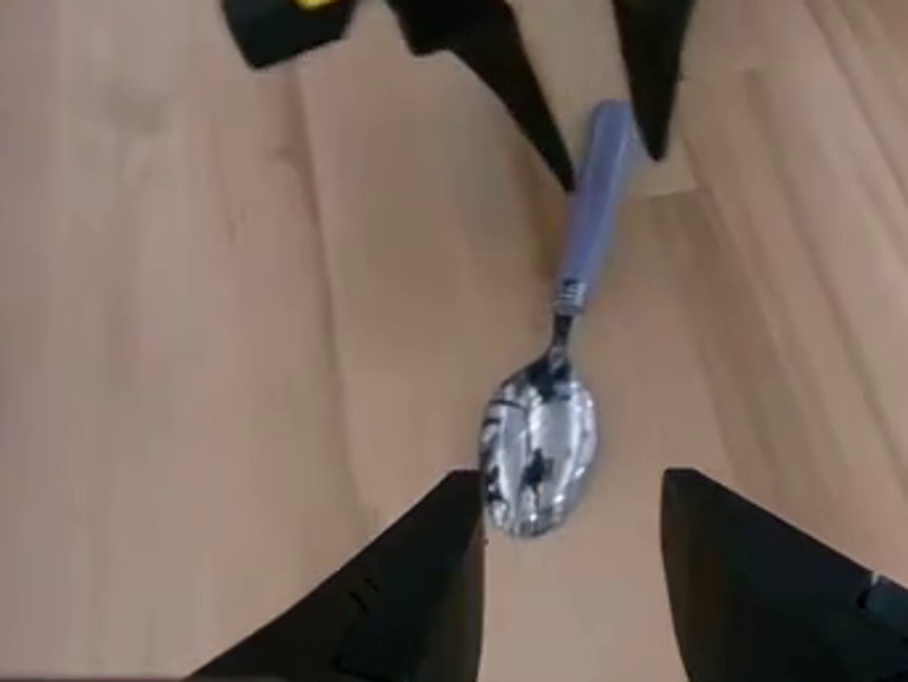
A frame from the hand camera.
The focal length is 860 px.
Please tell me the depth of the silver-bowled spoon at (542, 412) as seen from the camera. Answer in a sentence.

The camera is 266 mm from the silver-bowled spoon at (542, 412).

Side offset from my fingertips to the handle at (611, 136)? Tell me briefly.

Probably 28 mm to the right.

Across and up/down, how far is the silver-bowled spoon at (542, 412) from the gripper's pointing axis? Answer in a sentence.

The sideways and vertical offset from the gripper's axis to the silver-bowled spoon at (542, 412) is 1 mm to the right and 55 mm down.

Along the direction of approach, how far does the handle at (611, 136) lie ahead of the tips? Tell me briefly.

Estimated 226 mm.

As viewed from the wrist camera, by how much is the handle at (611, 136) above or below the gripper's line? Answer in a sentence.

Jog 20 mm up.

